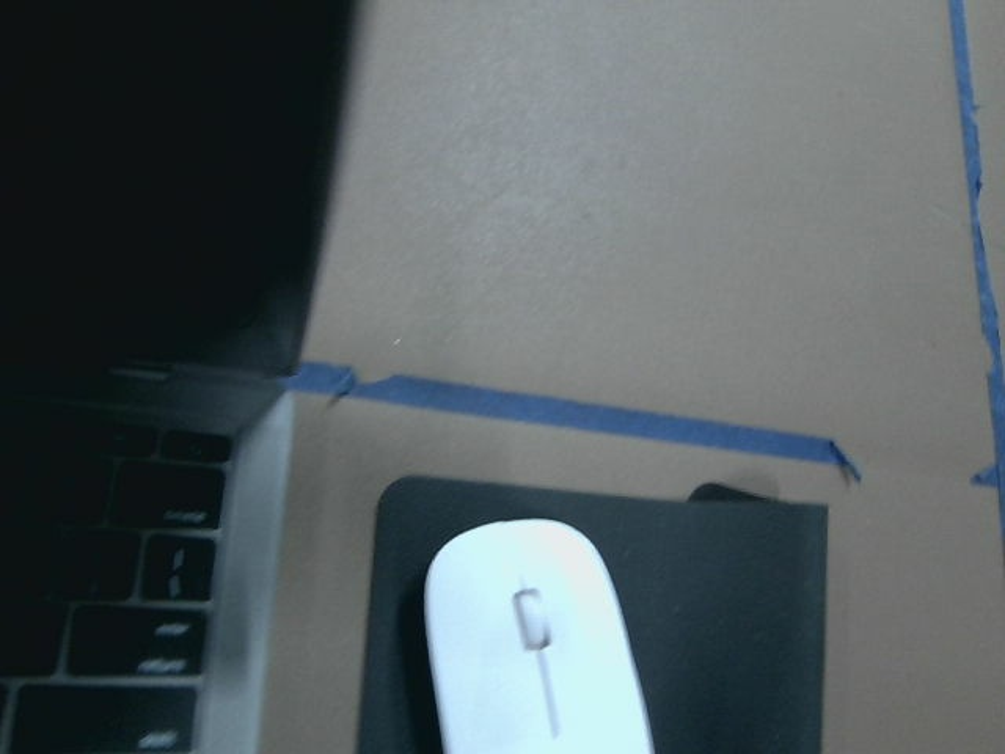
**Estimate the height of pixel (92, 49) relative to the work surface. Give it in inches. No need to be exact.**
6 inches

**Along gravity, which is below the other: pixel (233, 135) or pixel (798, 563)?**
Pixel (798, 563)

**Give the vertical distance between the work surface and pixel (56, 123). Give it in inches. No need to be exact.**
6 inches

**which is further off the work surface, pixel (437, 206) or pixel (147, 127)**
Pixel (147, 127)

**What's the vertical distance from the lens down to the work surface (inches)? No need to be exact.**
9 inches

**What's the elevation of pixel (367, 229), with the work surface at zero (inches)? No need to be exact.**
0 inches

